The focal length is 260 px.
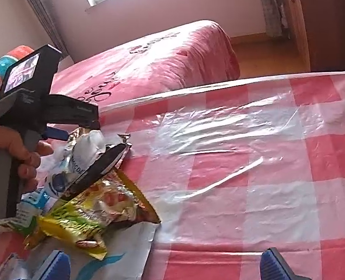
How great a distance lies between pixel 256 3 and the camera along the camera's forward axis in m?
2.084

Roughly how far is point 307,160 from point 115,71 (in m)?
1.001

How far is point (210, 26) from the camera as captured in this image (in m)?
1.378

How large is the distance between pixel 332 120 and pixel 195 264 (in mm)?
198

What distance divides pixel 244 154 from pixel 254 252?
0.105 meters

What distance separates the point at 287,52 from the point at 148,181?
6.599ft

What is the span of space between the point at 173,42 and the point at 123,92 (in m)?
0.496

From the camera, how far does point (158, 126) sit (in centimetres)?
33.7

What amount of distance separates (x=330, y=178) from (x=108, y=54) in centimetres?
164.4

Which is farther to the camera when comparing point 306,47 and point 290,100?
point 306,47

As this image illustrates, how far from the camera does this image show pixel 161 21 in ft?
8.000

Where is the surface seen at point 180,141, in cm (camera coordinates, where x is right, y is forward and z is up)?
(1.0, 29.5, -0.2)

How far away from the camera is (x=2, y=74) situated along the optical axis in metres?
1.633

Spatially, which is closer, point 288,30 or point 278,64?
point 278,64

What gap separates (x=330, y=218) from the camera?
0.158m

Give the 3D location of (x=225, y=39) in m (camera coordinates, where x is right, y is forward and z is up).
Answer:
(0.310, 1.448, 0.612)

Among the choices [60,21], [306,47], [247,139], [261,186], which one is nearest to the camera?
[261,186]

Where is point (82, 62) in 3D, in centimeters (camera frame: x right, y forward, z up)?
(-67.4, 183.9, 61.1)

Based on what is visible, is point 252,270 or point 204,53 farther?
point 204,53

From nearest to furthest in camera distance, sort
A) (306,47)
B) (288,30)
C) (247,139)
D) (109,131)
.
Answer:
(247,139), (109,131), (306,47), (288,30)

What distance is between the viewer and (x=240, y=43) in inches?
91.45

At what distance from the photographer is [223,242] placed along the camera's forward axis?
7.04 inches

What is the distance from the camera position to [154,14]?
7.913 ft
